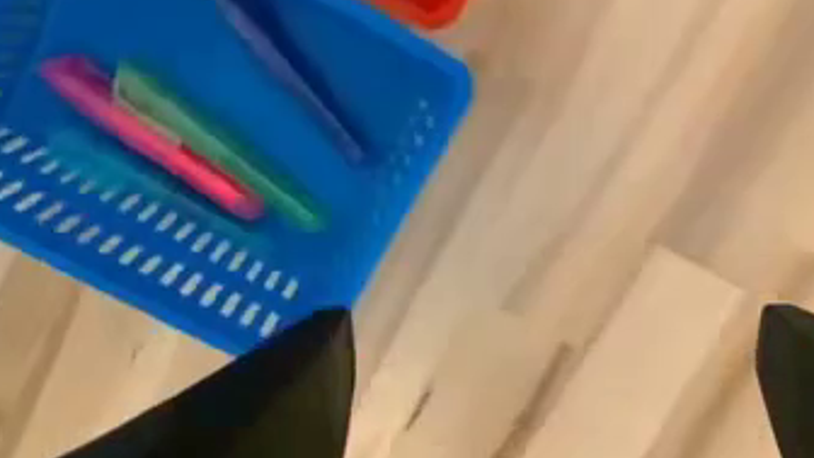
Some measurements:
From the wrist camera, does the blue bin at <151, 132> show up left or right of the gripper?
left
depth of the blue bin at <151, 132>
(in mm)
265
